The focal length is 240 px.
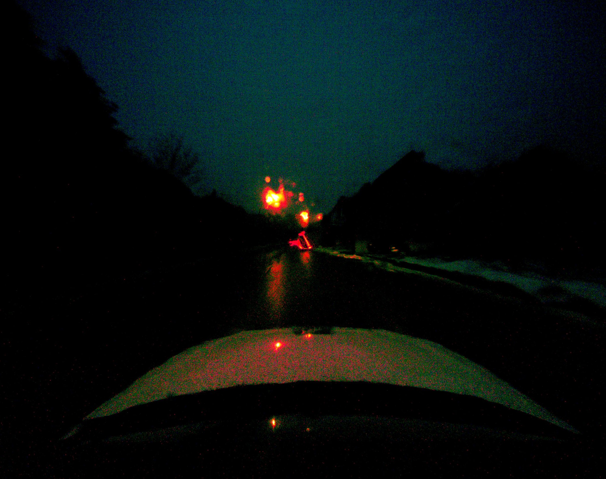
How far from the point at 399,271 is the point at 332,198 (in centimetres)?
2653

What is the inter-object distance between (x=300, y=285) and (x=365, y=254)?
1363cm

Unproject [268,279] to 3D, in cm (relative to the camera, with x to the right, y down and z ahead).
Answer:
(-130, 147, 905)

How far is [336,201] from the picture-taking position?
35.3m

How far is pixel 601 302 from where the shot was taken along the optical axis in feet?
15.7

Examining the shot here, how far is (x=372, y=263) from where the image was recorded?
13914mm

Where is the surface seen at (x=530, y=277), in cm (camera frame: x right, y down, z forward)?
(711, 116, 717)

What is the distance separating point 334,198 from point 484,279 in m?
29.2

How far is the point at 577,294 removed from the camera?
5378 millimetres

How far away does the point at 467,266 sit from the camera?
9972 millimetres

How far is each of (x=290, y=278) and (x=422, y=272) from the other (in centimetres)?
550

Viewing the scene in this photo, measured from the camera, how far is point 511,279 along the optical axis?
7117mm

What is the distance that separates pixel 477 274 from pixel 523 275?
1.23 metres

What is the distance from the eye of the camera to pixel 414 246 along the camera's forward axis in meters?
16.8

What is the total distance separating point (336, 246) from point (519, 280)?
2360cm

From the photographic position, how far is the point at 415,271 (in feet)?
33.7

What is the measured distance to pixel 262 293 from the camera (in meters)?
6.85

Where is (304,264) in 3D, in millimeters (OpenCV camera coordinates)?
(112, 1436, 13780)
